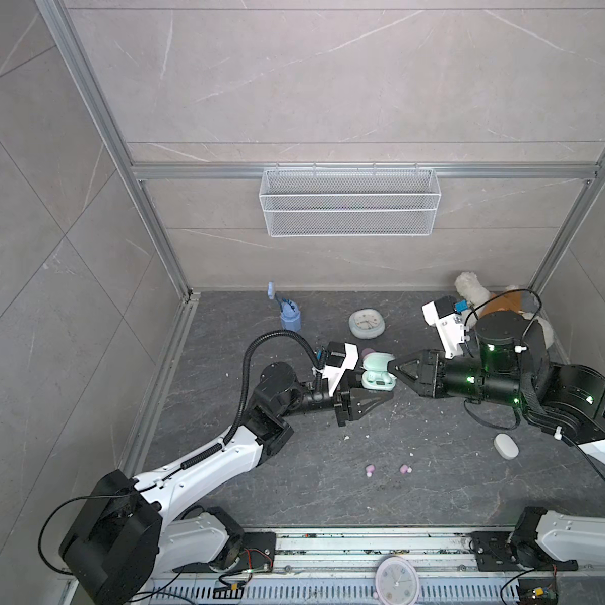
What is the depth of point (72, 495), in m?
0.768
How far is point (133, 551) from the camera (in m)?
0.398
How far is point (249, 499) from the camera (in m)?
0.819
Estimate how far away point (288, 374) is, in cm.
57.8
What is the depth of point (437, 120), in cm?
87.8
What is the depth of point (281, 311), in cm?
106.0
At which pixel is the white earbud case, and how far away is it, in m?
(509, 449), 0.852 m
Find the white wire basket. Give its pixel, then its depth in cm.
(294, 210), 95.5 cm
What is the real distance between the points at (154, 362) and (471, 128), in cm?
106.2
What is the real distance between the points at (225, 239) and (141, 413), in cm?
54.7
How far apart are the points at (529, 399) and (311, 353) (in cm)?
30.3
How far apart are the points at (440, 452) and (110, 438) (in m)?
0.799
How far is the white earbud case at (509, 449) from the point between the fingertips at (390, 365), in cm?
46.3
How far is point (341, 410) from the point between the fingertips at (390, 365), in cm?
10.8
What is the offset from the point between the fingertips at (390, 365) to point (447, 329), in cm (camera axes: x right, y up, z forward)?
7.7, 6.0, -5.4
